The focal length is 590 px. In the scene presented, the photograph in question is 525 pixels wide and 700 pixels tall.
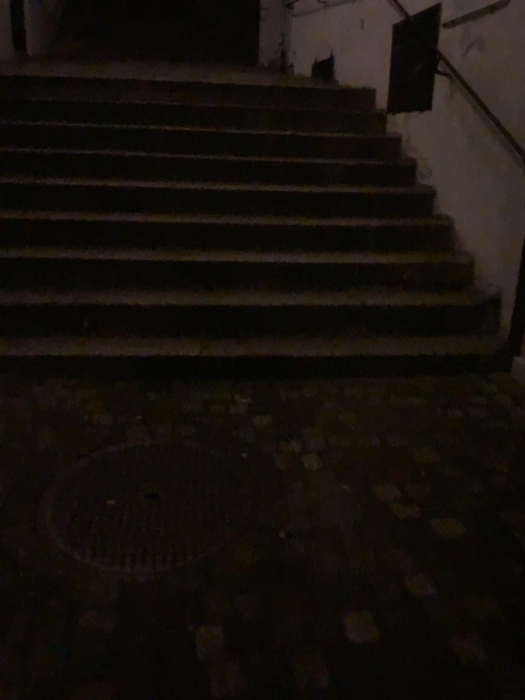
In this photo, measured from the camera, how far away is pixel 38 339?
281cm

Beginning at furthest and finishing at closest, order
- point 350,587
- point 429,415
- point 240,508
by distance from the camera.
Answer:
point 429,415 > point 240,508 > point 350,587

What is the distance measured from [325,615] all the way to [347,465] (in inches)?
28.0

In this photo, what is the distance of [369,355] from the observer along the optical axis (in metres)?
2.88

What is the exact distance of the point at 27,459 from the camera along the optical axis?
84.1 inches

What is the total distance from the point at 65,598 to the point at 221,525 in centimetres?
51

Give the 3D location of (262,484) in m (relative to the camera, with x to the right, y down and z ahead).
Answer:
(0.00, 0.50, 2.09)

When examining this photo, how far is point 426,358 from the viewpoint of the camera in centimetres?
289

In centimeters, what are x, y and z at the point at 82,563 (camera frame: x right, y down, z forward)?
(-52, 64, 169)

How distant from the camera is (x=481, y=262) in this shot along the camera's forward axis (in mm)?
3266

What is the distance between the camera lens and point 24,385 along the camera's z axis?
101 inches

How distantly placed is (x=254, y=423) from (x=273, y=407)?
0.50 ft

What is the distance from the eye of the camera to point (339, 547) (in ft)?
5.81

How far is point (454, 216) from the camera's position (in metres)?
3.53

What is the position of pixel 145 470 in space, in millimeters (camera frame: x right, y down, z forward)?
(-424, 466, 2141)

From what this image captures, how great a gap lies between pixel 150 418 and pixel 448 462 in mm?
1199

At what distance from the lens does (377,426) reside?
7.93 feet

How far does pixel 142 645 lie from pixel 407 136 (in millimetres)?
3740

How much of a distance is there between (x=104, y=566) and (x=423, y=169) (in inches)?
127

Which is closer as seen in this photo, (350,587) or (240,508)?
(350,587)

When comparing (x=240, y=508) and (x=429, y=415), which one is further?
(x=429, y=415)

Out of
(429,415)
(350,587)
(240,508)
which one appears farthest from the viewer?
(429,415)
